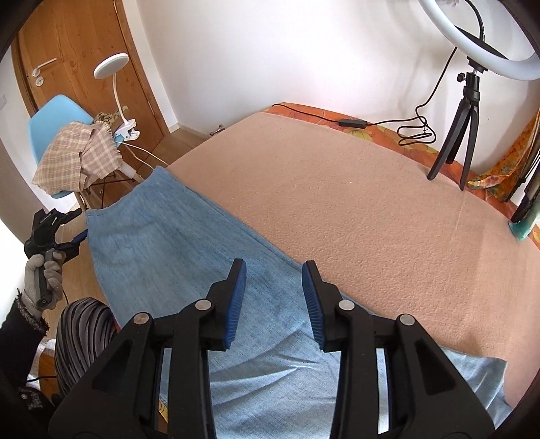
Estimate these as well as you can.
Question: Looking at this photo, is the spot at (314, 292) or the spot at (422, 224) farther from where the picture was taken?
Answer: spot at (422, 224)

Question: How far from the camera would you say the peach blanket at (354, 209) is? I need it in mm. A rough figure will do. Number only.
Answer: 274

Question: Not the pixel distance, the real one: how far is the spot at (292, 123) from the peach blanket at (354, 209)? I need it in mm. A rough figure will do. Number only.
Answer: 298

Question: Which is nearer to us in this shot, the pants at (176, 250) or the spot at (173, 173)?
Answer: pants at (176, 250)

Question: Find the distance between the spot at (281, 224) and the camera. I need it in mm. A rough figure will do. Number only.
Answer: 280

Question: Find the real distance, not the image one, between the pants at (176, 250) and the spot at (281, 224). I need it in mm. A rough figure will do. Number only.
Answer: 154

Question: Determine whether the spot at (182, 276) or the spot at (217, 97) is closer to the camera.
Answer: spot at (182, 276)

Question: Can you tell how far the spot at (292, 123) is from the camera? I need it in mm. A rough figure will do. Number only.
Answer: 473

